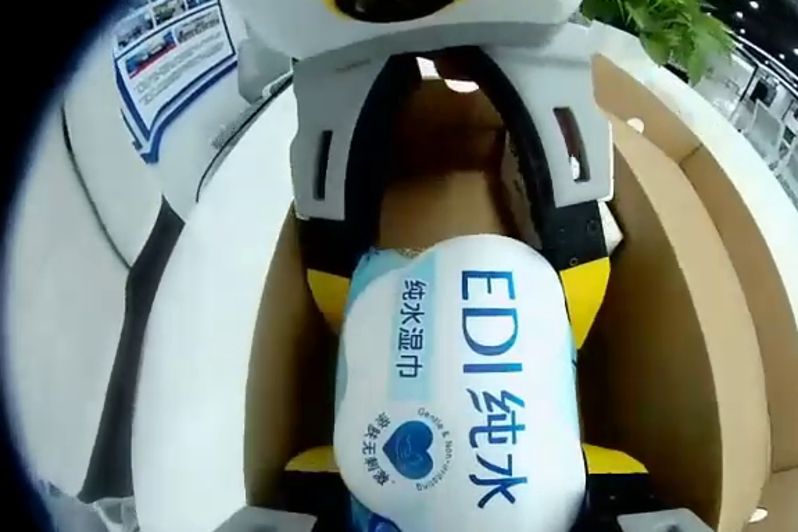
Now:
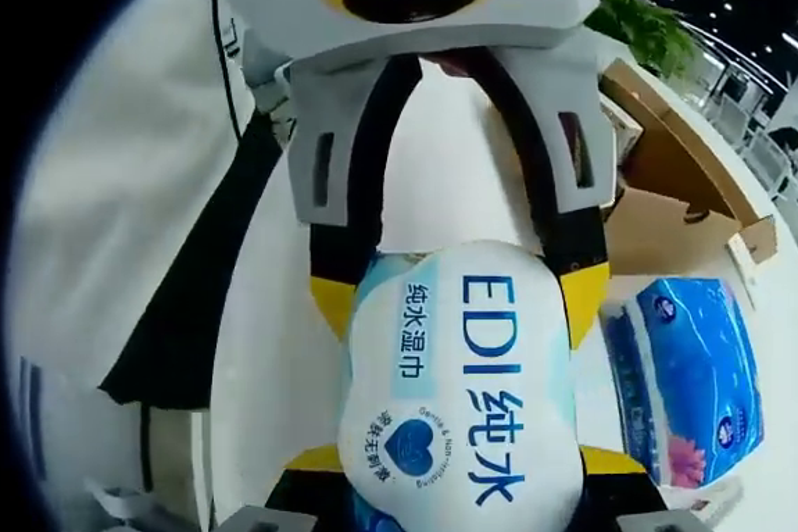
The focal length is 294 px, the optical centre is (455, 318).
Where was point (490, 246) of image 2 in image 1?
moved
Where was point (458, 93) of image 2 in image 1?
hidden
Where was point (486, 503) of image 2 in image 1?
moved
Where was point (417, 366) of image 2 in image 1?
moved
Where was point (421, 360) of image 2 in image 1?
moved
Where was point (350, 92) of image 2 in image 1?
on the gripper
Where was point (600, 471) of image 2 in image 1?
on the gripper
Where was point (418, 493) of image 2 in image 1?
moved
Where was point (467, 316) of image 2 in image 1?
moved
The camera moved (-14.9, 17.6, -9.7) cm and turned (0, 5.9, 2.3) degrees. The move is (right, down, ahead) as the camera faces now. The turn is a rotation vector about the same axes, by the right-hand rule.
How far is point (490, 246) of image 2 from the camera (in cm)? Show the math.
Match in image 1: it moved, so can't triangulate
Depth by eye ≈ 10.9 cm
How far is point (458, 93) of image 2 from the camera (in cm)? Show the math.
Match in image 1: hidden, so can't triangulate
Depth by eye ≈ 33.4 cm
